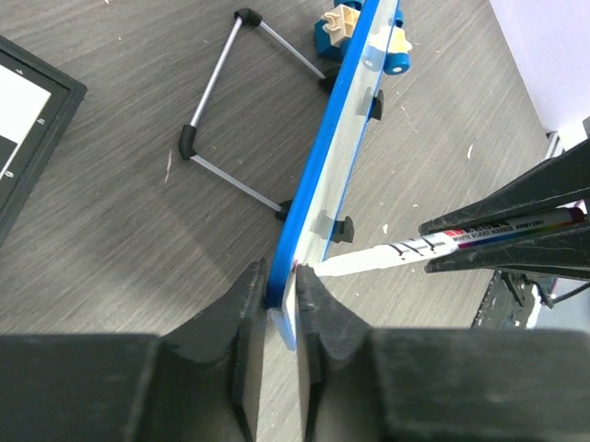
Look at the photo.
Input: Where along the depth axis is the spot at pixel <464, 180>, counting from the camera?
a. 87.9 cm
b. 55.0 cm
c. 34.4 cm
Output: b
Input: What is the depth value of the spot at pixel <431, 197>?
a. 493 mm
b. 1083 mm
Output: a
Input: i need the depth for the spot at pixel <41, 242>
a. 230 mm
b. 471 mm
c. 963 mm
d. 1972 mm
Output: a
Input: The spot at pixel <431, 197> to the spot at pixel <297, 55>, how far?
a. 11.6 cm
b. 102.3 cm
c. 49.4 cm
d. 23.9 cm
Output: d
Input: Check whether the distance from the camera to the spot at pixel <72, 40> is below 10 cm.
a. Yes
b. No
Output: b
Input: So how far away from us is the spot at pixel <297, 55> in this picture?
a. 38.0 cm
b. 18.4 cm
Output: a
